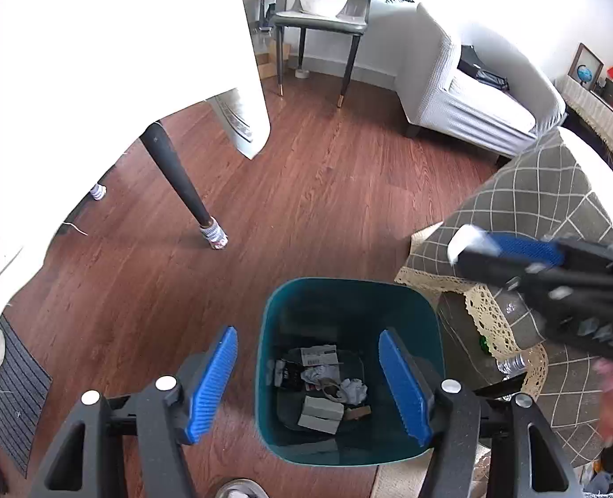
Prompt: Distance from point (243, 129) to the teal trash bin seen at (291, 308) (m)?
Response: ~0.288 metres

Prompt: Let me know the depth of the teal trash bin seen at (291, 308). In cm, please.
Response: Roughly 38.4 centimetres.

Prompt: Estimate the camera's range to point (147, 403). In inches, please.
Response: Approximately 2.3 inches.

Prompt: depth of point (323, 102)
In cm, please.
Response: That's 118.8 centimetres.

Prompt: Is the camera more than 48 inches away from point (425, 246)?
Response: no

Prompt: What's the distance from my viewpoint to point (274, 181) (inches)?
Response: It's about 32.7 inches away.

